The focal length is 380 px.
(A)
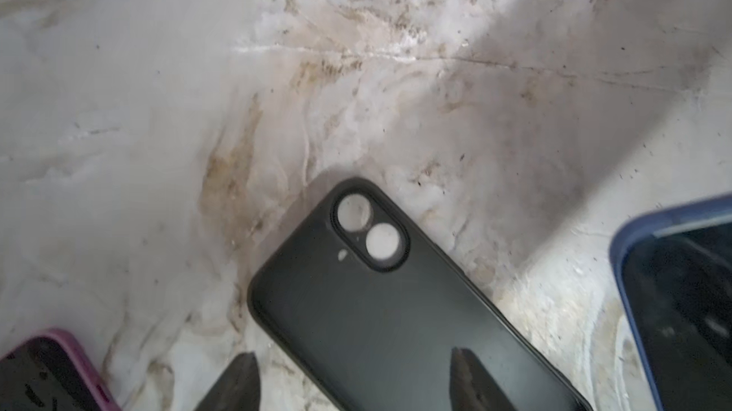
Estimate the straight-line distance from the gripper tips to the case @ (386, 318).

Roughly 0.079 m.

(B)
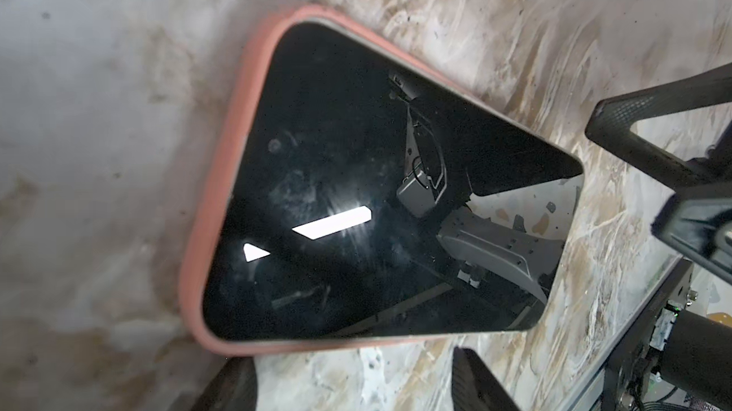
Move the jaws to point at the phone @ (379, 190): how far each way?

Right 0.007 m, up 0.036 m.

